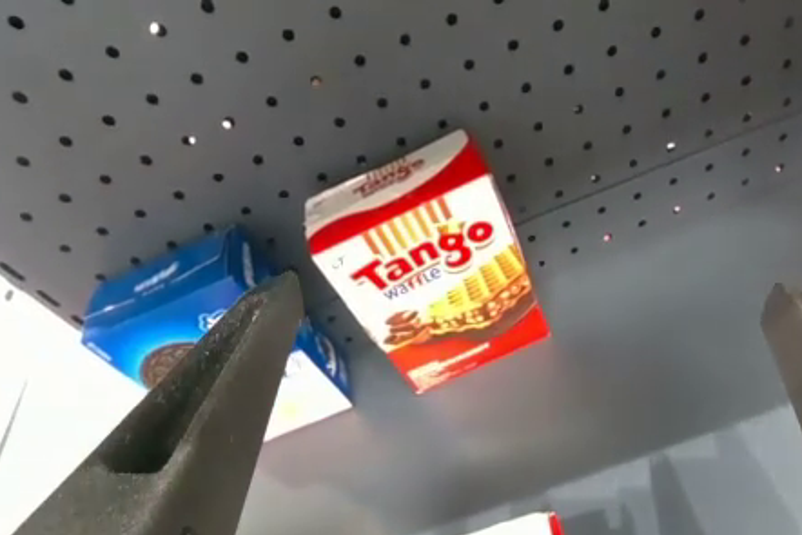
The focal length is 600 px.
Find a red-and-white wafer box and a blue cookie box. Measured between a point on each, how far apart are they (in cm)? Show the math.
Red-and-white wafer box: pixel (430, 263), depth ≈ 33.6 cm
Blue cookie box: pixel (175, 327), depth ≈ 33.2 cm
Offset across the image ≈ 14.8 cm
Depth offset = 33.6 − 33.2 = 0.4 cm
Total distance = √(offset across the image² + depth offset²) = √(14.8² + 0.4²) = 14.8 cm
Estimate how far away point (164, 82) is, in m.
0.290
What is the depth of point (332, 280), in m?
0.321
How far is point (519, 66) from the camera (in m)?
0.324
